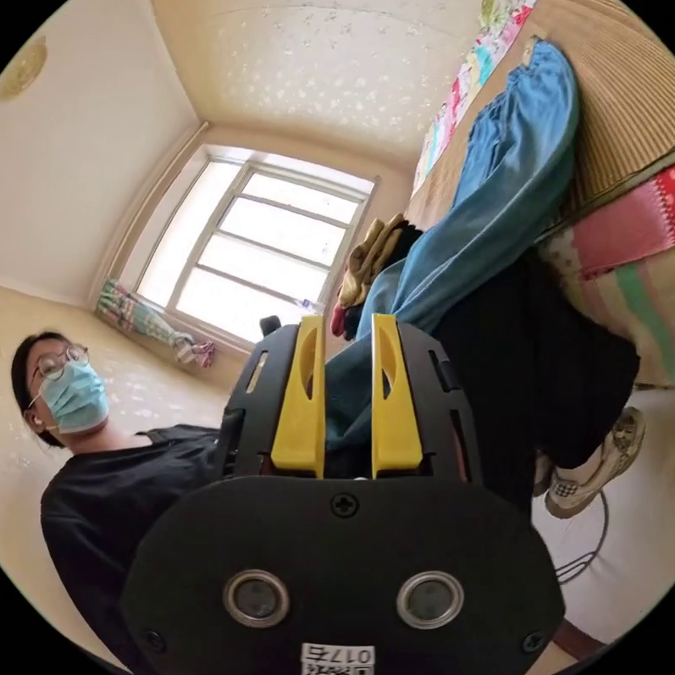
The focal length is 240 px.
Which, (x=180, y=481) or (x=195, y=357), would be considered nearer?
(x=180, y=481)

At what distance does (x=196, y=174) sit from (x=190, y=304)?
5.326 ft

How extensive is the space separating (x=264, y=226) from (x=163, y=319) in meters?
1.296

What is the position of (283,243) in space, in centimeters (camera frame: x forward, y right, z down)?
(211.2, -52.2, -88.9)

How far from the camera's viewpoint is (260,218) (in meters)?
2.131

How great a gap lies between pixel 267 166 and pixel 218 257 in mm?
1151

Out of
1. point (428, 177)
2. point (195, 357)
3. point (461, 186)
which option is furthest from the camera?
point (195, 357)

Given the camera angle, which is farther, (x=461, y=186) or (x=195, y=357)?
(x=195, y=357)

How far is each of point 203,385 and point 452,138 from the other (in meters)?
2.215

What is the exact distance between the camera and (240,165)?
2151 millimetres

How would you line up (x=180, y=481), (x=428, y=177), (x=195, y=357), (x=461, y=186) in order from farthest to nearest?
(x=195, y=357) > (x=428, y=177) > (x=461, y=186) > (x=180, y=481)

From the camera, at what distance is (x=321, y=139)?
187.9 cm

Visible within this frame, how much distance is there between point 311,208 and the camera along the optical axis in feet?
7.091

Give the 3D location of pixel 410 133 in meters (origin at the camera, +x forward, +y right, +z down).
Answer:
(1.491, 0.617, -1.725)

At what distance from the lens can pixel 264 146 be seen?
1.915 meters

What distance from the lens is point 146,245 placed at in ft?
6.386

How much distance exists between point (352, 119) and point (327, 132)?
333mm

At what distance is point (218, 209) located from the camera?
210.5cm

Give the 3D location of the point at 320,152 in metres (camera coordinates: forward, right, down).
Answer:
(1.924, -0.182, -1.848)

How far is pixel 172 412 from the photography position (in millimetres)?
1083

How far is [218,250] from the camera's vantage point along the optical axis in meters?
2.099

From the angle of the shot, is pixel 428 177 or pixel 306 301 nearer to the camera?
pixel 428 177

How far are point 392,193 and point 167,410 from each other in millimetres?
2407
